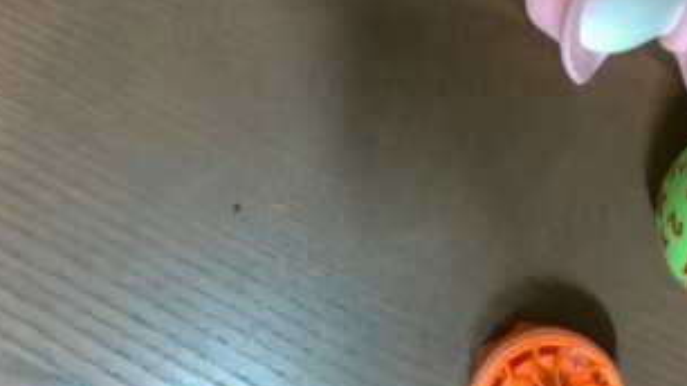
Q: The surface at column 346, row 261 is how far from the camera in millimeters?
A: 261
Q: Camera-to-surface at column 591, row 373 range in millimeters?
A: 233
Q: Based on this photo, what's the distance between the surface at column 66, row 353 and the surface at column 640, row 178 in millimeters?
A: 213
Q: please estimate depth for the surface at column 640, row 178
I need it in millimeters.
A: 256
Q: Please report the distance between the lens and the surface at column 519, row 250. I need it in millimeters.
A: 258
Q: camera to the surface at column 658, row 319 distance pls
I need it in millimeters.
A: 257
